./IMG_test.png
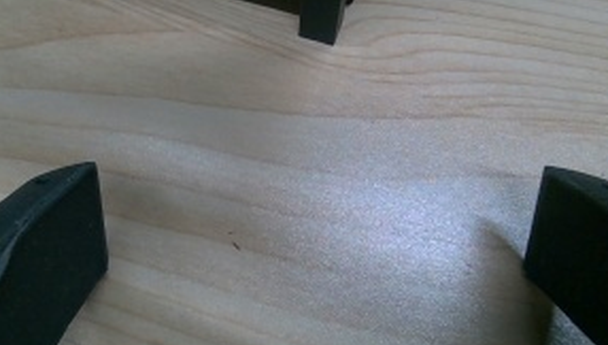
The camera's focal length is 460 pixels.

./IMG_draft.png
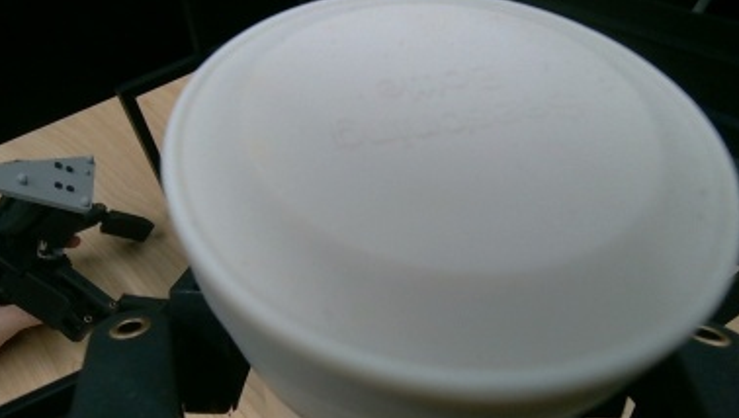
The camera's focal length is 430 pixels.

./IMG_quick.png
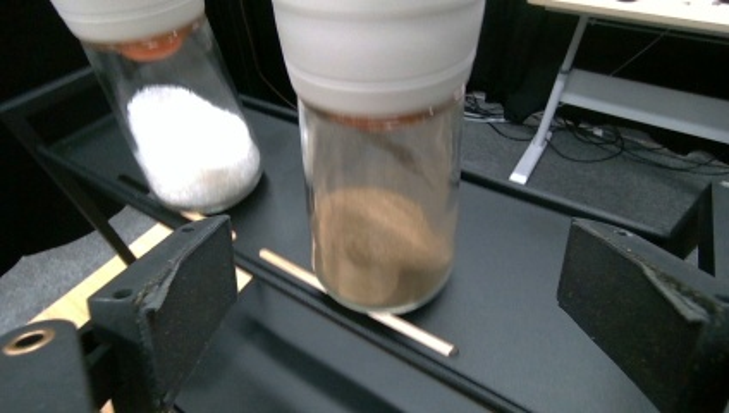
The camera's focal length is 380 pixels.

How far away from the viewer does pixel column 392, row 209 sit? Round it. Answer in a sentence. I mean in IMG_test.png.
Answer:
Relative to the camera, pixel column 392, row 209 sits at a depth of 0.12 meters.
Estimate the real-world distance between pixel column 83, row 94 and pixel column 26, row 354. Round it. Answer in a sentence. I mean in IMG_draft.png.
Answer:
Pixel column 83, row 94 and pixel column 26, row 354 sit about 1.24 meters from each other.
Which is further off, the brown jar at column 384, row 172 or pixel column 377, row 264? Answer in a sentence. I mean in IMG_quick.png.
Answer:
Of the two, the brown jar at column 384, row 172 and pixel column 377, row 264, the farther is pixel column 377, row 264.
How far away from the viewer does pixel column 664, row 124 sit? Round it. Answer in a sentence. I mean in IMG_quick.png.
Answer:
The photo places pixel column 664, row 124 at a depth of 1.63 meters.
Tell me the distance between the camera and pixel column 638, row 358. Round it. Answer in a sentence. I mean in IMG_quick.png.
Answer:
The camera depth at pixel column 638, row 358 is 0.07 meters.
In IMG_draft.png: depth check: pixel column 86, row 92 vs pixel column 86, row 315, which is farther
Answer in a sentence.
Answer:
For pixel column 86, row 92 versus pixel column 86, row 315, the deeper object is pixel column 86, row 92.
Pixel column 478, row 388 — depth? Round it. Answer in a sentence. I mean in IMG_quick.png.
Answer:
Pixel column 478, row 388 has a depth from the camera of 0.15 meters.
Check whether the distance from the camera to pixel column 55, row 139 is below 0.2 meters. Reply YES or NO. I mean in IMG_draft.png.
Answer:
NO
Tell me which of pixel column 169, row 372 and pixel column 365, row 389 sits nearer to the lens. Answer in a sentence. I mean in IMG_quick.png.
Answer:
Between pixel column 169, row 372 and pixel column 365, row 389, the one more in the foreground is pixel column 169, row 372.
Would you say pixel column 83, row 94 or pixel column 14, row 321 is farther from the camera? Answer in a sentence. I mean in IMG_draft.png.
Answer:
In terms of distance to the camera, between pixel column 83, row 94 and pixel column 14, row 321 the larger belongs to pixel column 83, row 94.
